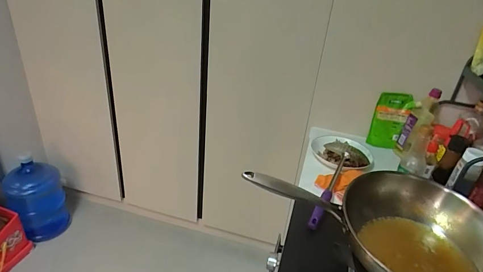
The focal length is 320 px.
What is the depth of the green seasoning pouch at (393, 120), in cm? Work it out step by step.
Edges: (400, 93), (376, 147)
True span ≈ 21.3 cm
Span in pixels = sqrt((400 - 376)^2 + (147 - 93)^2) = 59 px
Depth = focal length * true span / span in pixels = 320 * 21.3 / 59 = 115.5 cm
